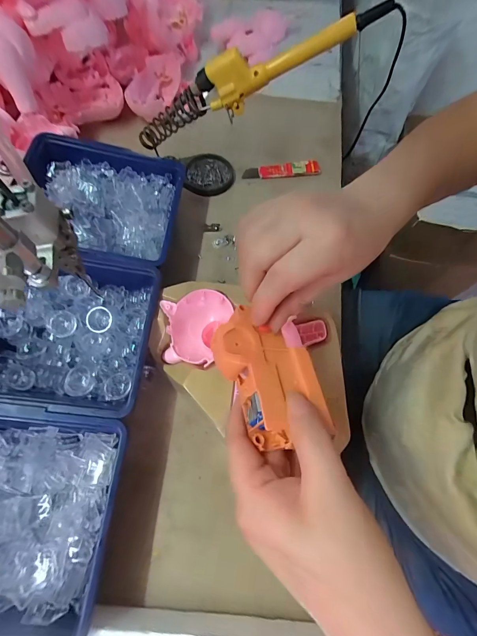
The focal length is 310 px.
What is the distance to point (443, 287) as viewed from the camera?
2.588 ft

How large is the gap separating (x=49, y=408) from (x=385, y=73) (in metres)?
0.765

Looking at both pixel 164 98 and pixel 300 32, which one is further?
pixel 300 32

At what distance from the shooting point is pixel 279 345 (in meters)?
0.209

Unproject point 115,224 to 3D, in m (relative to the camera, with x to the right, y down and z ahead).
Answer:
(-0.137, -0.105, 0.346)

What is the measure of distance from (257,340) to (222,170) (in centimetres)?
30.8

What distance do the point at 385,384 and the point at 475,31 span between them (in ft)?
2.268

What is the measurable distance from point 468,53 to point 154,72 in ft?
1.980

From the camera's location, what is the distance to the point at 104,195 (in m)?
0.343

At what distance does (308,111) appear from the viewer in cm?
46.6

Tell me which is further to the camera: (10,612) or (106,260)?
(106,260)

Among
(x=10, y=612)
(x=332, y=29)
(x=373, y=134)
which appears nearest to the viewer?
(x=10, y=612)

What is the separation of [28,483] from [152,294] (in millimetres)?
185

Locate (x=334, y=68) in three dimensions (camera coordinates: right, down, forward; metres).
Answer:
(0.145, -0.376, 0.465)

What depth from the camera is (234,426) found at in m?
0.186

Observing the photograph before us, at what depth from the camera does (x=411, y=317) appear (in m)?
0.431

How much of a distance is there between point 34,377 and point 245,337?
0.725ft

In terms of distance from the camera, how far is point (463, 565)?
27.5cm

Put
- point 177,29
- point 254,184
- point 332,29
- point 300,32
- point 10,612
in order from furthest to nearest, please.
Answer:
point 300,32
point 177,29
point 254,184
point 332,29
point 10,612

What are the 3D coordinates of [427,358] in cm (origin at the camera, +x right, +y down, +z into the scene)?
(18.8, 4.0, 30.8)

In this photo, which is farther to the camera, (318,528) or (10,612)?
(10,612)

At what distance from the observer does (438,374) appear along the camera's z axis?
11.31 inches

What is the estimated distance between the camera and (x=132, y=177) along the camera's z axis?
34.9cm
